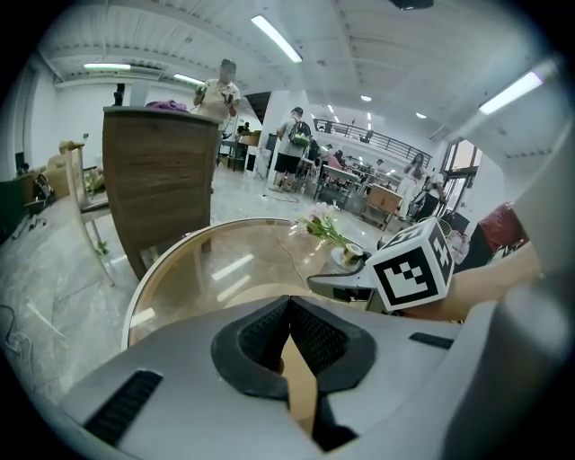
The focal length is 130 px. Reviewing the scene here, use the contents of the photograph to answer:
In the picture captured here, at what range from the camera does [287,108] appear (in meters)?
2.76

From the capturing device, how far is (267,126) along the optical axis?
336.0 cm

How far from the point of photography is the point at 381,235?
2185 mm

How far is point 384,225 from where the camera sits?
98.31 inches

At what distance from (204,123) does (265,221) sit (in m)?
0.51

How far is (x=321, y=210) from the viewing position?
0.40 m

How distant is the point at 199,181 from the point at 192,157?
11.5 cm

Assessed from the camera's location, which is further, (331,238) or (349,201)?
(349,201)

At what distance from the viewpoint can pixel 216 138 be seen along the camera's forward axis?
1.710 ft

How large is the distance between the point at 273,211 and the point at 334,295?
1579mm

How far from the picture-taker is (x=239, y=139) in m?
3.44

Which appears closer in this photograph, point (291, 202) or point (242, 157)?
point (291, 202)

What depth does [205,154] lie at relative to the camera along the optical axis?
1.686 feet

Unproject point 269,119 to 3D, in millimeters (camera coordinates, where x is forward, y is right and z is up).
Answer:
(3280, -566, 3193)

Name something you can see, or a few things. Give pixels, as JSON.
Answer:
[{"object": "tall wooden cabinet", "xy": [160, 175]}]

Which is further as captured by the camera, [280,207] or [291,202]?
[291,202]

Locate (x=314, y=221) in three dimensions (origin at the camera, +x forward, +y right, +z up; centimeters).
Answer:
(38.7, 7.3, 2.5)

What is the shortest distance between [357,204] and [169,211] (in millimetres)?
3259
